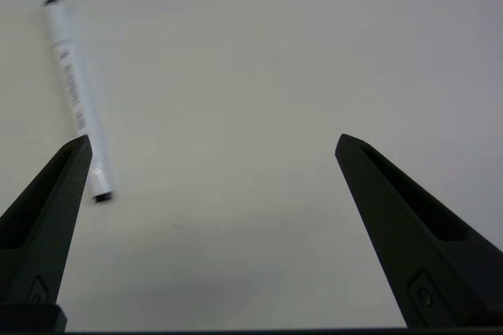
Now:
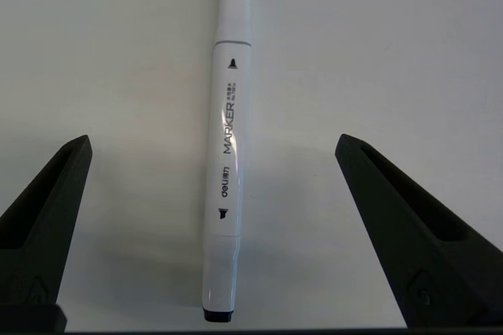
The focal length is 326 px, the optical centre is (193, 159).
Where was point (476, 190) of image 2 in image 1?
[238, 89]
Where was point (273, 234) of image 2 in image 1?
[127, 152]
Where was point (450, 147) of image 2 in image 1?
[216, 70]
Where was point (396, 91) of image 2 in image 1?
[174, 48]
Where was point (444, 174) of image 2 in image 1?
[218, 86]
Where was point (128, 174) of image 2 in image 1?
[27, 146]
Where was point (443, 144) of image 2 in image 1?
[211, 69]
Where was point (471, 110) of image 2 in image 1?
[221, 46]
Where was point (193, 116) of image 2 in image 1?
[57, 100]
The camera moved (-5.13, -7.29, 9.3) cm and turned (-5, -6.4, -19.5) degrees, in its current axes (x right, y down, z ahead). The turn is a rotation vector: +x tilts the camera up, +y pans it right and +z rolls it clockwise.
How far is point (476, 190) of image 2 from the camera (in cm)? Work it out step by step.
Same point in image 1: (238, 89)
Lens distortion: small
Corrected for the turn = (238, 89) rotated by (5, 6.4, 19.5) degrees = (303, 83)
Parallax in x = 303 − 476 = -173 px
Pixels from centre = 303 − 193 = 110 px
Depth = (focal length × move right − pixels from centre × move ahead) / parallax = (326 × (-5.13) − 110 × 9.3) / (-173) = (-1672.38 − 1023) / (-173) = -2695.38 / (-173) = 15.6 cm
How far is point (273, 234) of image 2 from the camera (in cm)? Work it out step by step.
Same point in image 1: (127, 152)
Lens distortion: small
Corrected for the turn = (127, 152) rotated by (5, 6.4, 19.5) degrees = (174, 109)
Parallax in y = 109 − 234 = -125 px
Pixels from centre = 109 − 159 = -50 px
Depth = (focal length × move down − pixels from centre × move ahead) / parallax = (326 × (-7.29) − (-50) × 9.3) / (-125) = (-2376.54 − (-465)) / (-125) = -1911.54 / (-125) = 15.3 cm
